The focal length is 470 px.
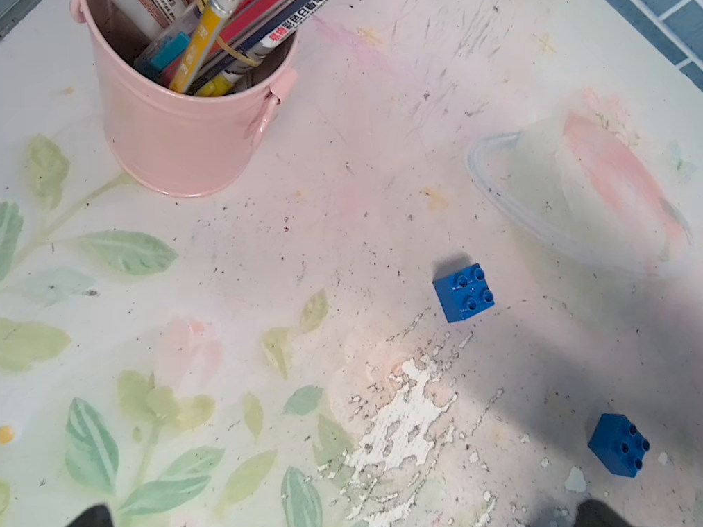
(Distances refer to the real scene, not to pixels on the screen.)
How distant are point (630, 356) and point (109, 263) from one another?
0.414 meters

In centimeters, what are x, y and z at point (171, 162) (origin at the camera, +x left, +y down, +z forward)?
(9.7, -5.1, 24.8)

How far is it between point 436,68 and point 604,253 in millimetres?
216

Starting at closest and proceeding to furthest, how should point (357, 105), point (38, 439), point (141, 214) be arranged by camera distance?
point (38, 439) < point (141, 214) < point (357, 105)

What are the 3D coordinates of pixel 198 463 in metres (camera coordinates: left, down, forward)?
(0.087, 0.105, 0.268)

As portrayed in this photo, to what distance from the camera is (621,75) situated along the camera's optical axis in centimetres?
48.3

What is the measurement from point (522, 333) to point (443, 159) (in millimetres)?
143

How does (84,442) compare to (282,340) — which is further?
(282,340)

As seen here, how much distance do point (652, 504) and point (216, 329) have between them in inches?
14.57

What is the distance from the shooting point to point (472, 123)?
395 millimetres

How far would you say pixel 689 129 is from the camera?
1.671 ft

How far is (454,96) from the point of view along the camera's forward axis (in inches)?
15.50

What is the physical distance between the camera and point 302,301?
0.309 metres

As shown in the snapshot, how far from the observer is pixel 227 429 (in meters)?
0.277

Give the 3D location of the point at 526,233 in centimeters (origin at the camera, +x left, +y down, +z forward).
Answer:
(-14.6, -2.4, 39.3)

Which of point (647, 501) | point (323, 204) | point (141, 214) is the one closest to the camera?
point (141, 214)

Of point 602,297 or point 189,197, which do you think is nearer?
point 189,197

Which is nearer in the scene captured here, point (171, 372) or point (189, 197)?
point (171, 372)

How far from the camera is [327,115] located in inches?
13.53

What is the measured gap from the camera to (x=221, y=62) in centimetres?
21.3

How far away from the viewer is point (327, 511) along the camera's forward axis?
29.0 centimetres

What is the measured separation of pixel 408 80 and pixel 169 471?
0.311 metres

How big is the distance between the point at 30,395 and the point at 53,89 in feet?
0.546
